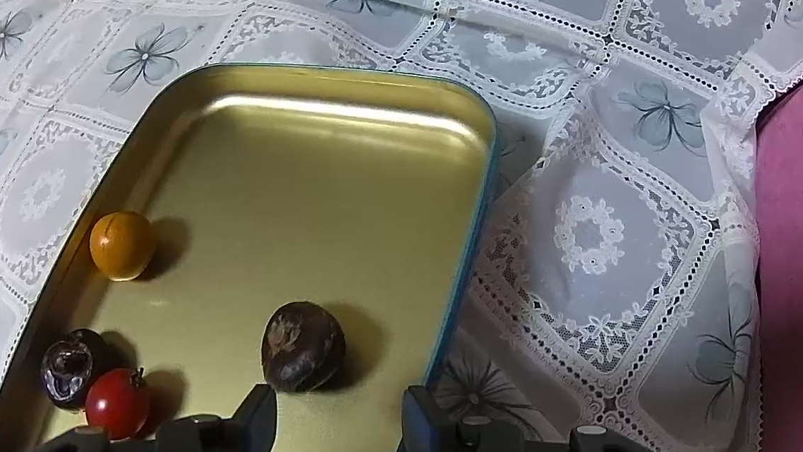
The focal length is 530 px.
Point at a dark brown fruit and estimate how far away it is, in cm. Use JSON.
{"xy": [303, 347], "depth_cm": 20.9}
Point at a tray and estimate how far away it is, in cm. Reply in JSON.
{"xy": [329, 116], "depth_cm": 29.6}
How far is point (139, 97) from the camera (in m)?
0.349
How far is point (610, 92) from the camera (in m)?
0.308
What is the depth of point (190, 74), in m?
0.300
